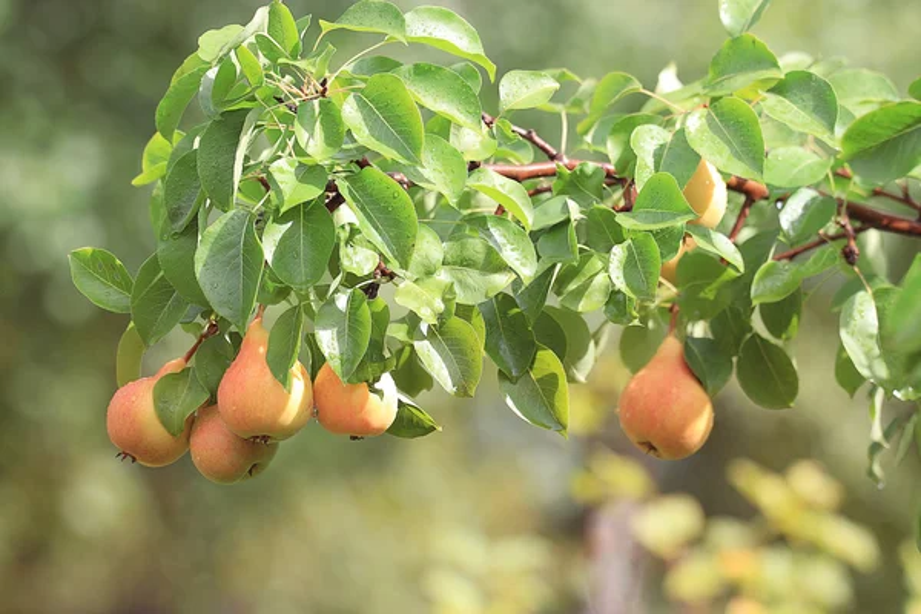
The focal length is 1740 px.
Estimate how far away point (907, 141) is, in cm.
114.3
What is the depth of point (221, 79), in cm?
111.6
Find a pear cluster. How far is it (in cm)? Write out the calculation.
Location: (244, 415)
Opposite edges: (109, 430), (395, 402)
Apparent size = sqrt((395 - 109)^2 + (430 - 402)^2) = 287 px
Physical size: about 19.5 cm
Depth = focal length * physical size / apparent size = 1740 * 19.5 / 287 = 118.2 cm
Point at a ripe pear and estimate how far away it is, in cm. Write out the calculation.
Location: (263, 393)
Opposite edges: (243, 338), (280, 439)
Apparent size = sqrt((280 - 243)^2 + (439 - 338)^2) = 108 px
Physical size: about 7.2 cm
Depth = focal length * physical size / apparent size = 1740 * 7.2 / 108 = 116.0 cm
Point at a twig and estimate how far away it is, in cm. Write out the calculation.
Location: (817, 243)
Opposite edges: (774, 258), (868, 226)
Apparent size = sqrt((868 - 774)^2 + (258 - 226)^2) = 99 px
Physical size: about 7.7 cm
Depth = focal length * physical size / apparent size = 1740 * 7.7 / 99 = 135.3 cm
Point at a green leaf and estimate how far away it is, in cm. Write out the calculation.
Location: (231, 266)
Opposite edges: (231, 212), (238, 329)
Apparent size = sqrt((238 - 231)^2 + (329 - 212)^2) = 117 px
Physical size: about 7.4 cm
Depth = focal length * physical size / apparent size = 1740 * 7.4 / 117 = 110.1 cm
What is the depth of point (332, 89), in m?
1.144
